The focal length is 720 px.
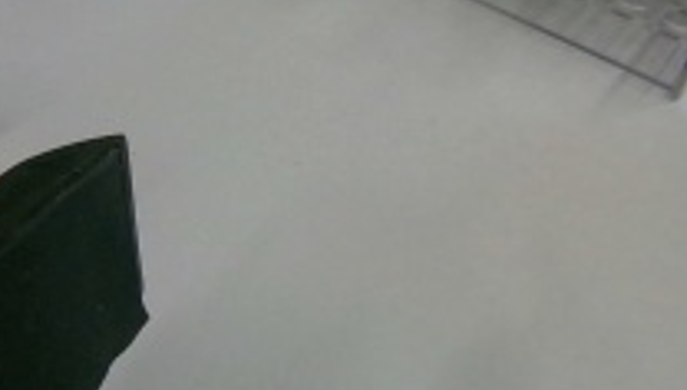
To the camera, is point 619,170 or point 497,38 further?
point 497,38

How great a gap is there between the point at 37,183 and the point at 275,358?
0.159 m

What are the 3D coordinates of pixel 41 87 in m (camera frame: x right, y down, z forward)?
(-0.123, -0.045, 0.303)

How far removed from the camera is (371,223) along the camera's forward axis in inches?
10.36

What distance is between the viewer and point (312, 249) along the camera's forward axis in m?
0.254

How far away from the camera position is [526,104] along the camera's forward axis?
1.028ft

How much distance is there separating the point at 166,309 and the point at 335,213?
6.7 centimetres

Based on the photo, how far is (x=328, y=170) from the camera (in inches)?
11.02

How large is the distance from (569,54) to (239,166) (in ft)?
0.568

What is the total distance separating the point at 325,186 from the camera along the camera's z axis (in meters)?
0.274

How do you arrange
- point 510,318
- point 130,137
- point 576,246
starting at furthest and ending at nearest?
point 130,137, point 576,246, point 510,318

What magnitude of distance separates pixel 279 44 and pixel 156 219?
113mm

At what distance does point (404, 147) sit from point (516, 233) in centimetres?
5.9

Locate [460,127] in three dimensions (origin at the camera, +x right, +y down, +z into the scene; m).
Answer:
(0.050, -0.029, 0.301)

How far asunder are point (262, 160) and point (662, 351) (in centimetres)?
15.9

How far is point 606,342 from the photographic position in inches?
9.20

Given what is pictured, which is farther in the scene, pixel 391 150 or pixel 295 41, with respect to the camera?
pixel 295 41

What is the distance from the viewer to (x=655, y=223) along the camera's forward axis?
27.0cm

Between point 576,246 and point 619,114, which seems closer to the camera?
point 576,246

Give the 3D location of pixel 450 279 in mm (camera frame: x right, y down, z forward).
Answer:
(38, 29, 248)

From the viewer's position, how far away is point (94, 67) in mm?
314

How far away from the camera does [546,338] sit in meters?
0.234

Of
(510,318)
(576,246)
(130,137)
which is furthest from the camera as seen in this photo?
(130,137)
